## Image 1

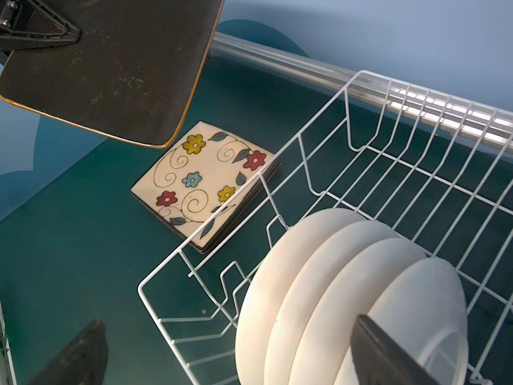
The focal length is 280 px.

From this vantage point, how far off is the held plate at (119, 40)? 10.0 in, roughly.
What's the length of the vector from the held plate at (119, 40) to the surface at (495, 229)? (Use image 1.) They're about 19.7 in apart.
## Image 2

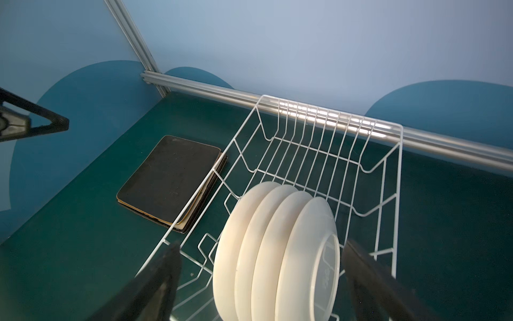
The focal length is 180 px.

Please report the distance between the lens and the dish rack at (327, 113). The depth is 17.6 in.
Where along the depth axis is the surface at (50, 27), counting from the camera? Somewhere near 18.8 in.
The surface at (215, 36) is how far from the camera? 19.9 in.
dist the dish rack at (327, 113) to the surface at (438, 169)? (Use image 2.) roughly 11.4 in
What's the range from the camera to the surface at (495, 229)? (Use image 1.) Close to 16.1 in.
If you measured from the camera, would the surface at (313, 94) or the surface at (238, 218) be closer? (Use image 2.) The surface at (238, 218) is in front.
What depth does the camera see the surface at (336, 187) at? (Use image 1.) Estimated at 19.0 in.
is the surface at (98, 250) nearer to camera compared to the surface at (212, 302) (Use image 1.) Nope
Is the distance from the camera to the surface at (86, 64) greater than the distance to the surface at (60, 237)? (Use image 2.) Yep
